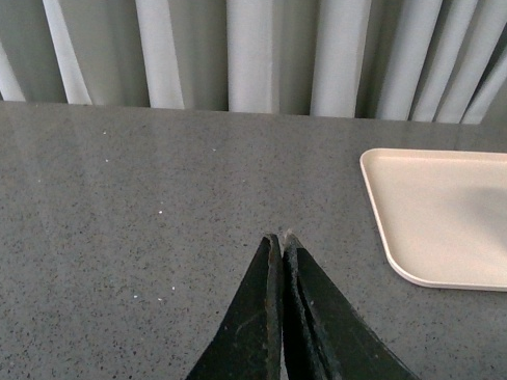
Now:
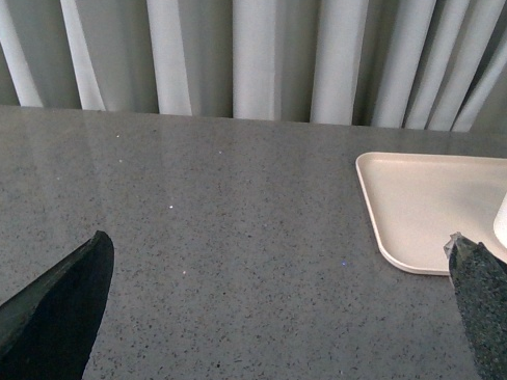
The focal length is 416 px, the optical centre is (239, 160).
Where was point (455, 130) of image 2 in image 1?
[465, 122]
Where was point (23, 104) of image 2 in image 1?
[5, 97]
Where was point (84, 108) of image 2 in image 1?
[70, 101]
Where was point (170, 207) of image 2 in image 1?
[160, 212]
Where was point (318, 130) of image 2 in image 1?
[319, 124]
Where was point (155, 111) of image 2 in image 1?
[145, 104]
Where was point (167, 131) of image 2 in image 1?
[158, 126]
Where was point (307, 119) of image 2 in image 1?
[307, 112]
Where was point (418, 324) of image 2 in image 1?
[432, 347]
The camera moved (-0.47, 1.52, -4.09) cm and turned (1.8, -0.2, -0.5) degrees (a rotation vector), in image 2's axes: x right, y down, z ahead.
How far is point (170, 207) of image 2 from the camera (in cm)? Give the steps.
Same point in image 1: (160, 212)
Lens distortion: small
Corrected for the turn = (160, 212) rotated by (-1.8, 0.2, 0.5) degrees = (161, 225)
Disparity in y = 225 - 207 = 18 px
Pixels from centre = 225 - 160 = 65 px
Depth = (focal length * move down - pixels from centre * move ahead) / disparity = (416 * 1.52 - 65 * (-4.09)) / 18 = (632.32 - (-265.85)) / 18 = 898.17 / 18 = 49.9 cm
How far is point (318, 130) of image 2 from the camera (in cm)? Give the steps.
Same point in image 1: (319, 124)
Lens distortion: small
Corrected for the turn = (319, 124) rotated by (-1.8, 0.2, 0.5) degrees = (321, 138)
Disparity in y = 138 - 130 = 8 px, too small to triangulate
Depth ~ 67.2 cm
